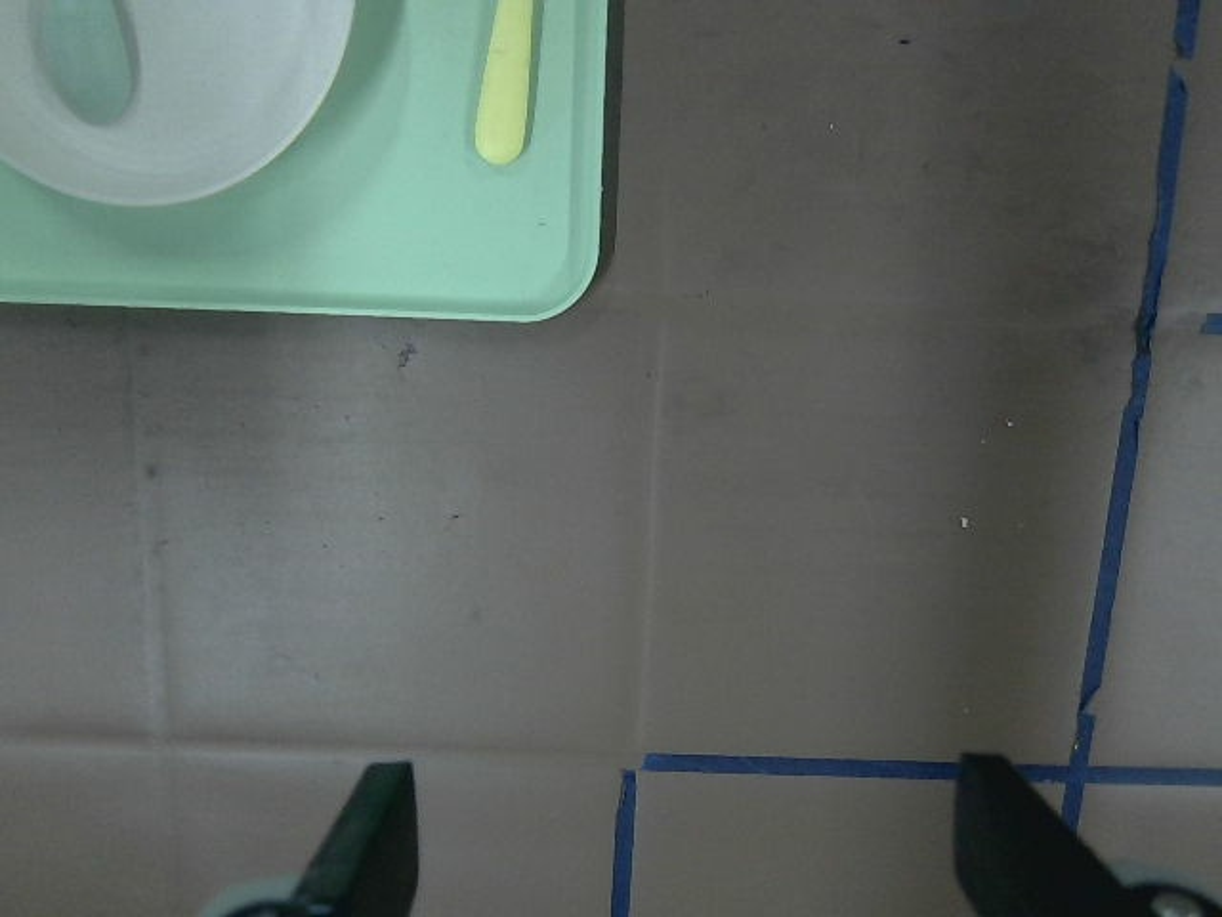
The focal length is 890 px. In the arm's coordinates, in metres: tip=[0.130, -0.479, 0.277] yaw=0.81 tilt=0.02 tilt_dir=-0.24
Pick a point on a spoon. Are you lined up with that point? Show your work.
Spoon: pixel (83, 37)
Going straight down, the gripper lands at: (637, 507)
Error right in the image ≈ -0.240 m
Error up in the image ≈ 0.222 m
Image right, in the arm's axes = (cos(yaw), sin(yaw)) = (cos(0.81), sin(0.81)) = (0.689, 0.724)
Image up, in the arm's axes = (-sin(yaw), cos(yaw)) = (-0.724, 0.689)
Move = error right × image right + error up × image up = -0.240 × (0.689, 0.724) + 0.222 × (-0.724, 0.689) = (-0.326, -0.021) m
Target = tip + move = (0.130, -0.479) + (-0.326, -0.021) = (-0.196, -0.500) m
Length of the move = √((-0.326)² + (-0.021)²) = 0.327 m
Lined up (within 0.02 m)? 0.327 ≥ 0.02, so no
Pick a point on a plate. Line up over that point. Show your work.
Plate: pixel (235, 75)
Going straight down, the gripper lands at: (637, 507)
Error right in the image ≈ -0.175 m
Error up in the image ≈ 0.204 m
Image right, in the arm's axes = (cos(yaw), sin(yaw)) = (cos(0.81), sin(0.81)) = (0.689, 0.724)
Image up, in the arm's axes = (-sin(yaw), cos(yaw)) = (-0.724, 0.689)
Move = error right × image right + error up × image up = -0.175 × (0.689, 0.724) + 0.204 × (-0.724, 0.689) = (-0.268, 0.014) m
Target = tip + move = (0.130, -0.479) + (-0.268, 0.014) = (-0.138, -0.465) m
Length of the move = √((-0.268)² + 0.014²) = 0.268 m
Lined up already (within 0.02 m)? 0.268 ≥ 0.02, so no
